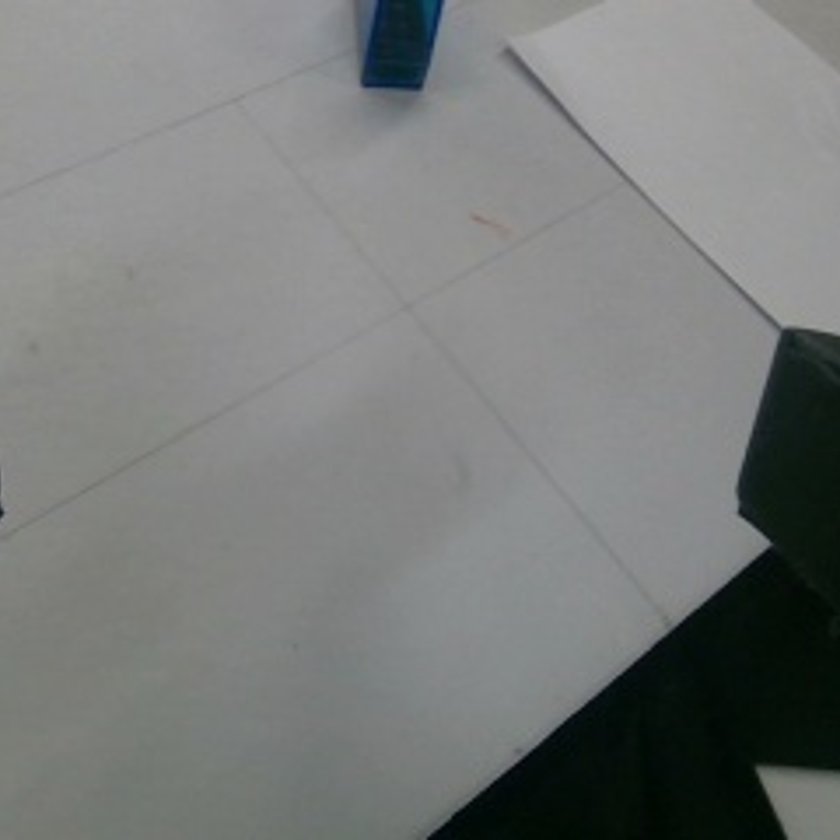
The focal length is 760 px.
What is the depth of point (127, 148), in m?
0.229
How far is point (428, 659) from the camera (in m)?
0.174
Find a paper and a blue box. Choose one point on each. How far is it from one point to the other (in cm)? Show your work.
Paper: at (782, 159), depth ≈ 25.4 cm
Blue box: at (404, 36), depth ≈ 23.4 cm
Offset in the image plane ≈ 13.3 cm
Depth offset = 25.4 - 23.4 = 2.0 cm
Distance = √(offset in the image plane² + depth offset²) = √(13.3² + 2.0²) = 13.4 cm
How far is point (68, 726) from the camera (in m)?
0.160
